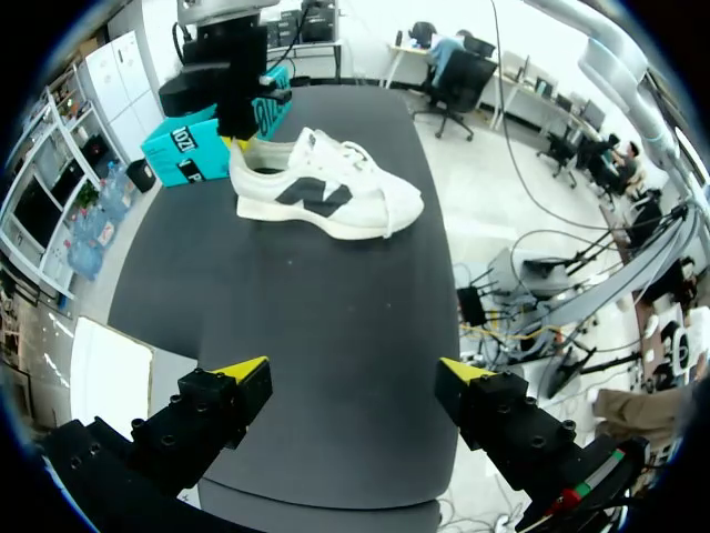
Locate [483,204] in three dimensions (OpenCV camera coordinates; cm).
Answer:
(95.2, -50.5, 151.2)

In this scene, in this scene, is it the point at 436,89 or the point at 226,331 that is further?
the point at 436,89

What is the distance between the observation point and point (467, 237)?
53.71 inches

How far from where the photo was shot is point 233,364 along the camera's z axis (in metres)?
0.288

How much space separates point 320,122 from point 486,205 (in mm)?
1440

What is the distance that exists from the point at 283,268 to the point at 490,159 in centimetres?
230.8

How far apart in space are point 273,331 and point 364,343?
0.131m

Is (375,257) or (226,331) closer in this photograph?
(226,331)

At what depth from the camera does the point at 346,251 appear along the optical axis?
0.377 m

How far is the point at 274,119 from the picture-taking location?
1.683ft

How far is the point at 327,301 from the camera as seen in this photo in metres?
0.339

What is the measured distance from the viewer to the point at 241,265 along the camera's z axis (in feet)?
1.172

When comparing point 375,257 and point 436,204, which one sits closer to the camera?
point 375,257

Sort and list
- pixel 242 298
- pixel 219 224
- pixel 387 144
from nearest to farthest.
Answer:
pixel 242 298
pixel 219 224
pixel 387 144

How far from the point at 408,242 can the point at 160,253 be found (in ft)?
1.629

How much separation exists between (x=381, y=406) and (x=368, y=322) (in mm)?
122

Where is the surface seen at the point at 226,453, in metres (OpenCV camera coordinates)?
(-0.187, 0.263, 0.225)

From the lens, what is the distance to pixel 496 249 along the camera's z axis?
4.398 feet

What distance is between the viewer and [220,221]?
1.301 feet

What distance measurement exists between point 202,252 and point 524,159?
9.797 feet

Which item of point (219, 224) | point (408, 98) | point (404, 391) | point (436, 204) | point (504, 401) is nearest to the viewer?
point (504, 401)

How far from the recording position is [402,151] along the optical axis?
512 mm

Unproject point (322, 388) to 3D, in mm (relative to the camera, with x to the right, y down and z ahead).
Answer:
(-44, 154, 285)
